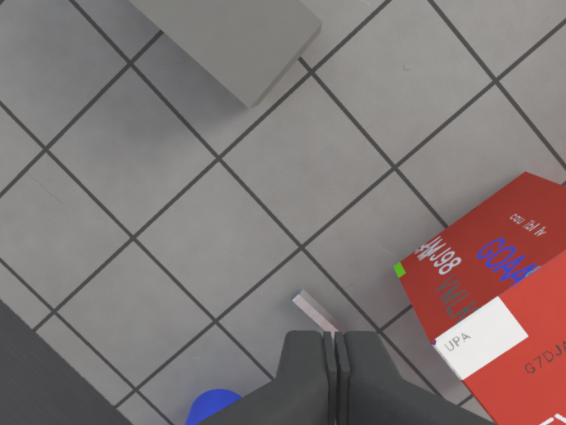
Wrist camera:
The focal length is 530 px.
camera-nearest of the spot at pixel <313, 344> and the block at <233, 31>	the spot at pixel <313, 344>
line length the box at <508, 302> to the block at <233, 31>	12.6 centimeters
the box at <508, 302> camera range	16.3 centimeters
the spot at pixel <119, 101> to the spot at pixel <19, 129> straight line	4.7 centimeters
